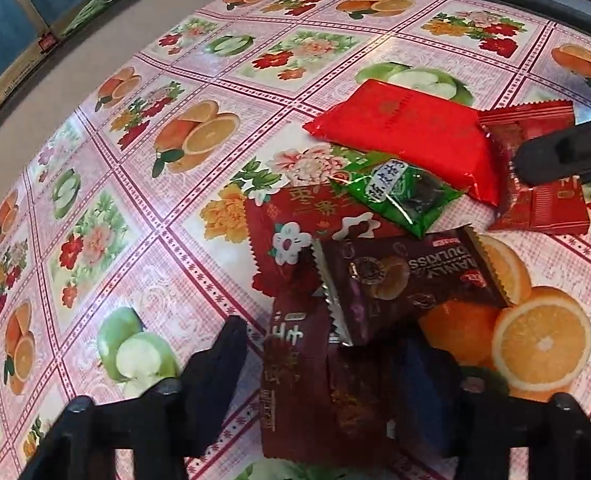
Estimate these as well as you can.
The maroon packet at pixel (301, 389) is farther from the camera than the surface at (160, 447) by 4cm.
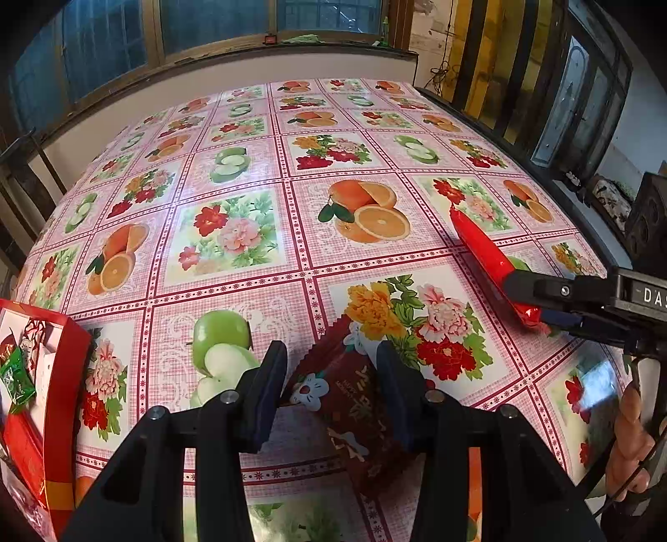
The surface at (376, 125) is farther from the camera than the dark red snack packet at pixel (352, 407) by 24cm.
